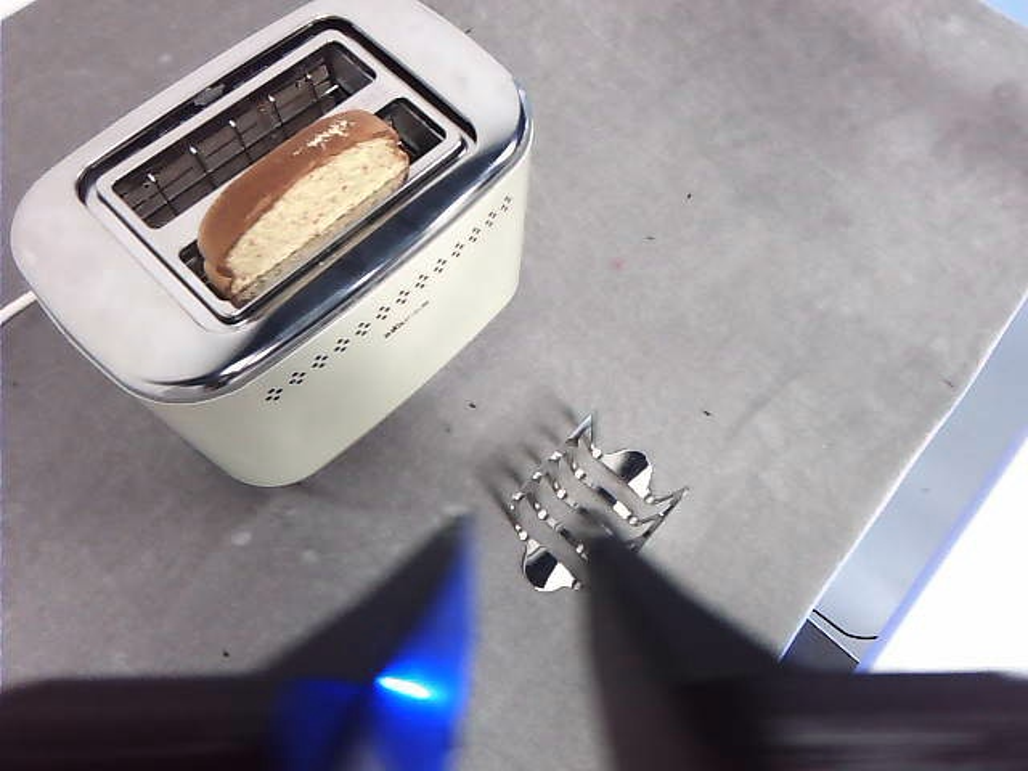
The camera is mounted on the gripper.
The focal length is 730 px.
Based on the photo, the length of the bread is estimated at 10 centimeters.
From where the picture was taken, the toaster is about 35 centimeters away.
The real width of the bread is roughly 4 centimeters.
